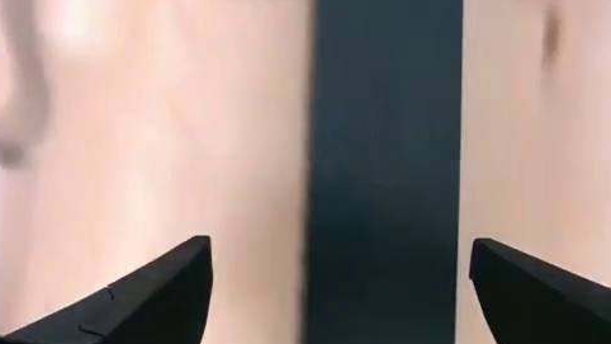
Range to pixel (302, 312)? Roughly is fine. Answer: 169 mm
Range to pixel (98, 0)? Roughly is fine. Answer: 177 mm
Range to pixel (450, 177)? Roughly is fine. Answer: 176 mm
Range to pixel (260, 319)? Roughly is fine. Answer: 169 mm
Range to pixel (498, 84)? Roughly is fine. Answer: 180 mm
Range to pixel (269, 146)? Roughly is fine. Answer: 175 mm
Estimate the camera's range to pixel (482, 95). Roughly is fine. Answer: 179 mm
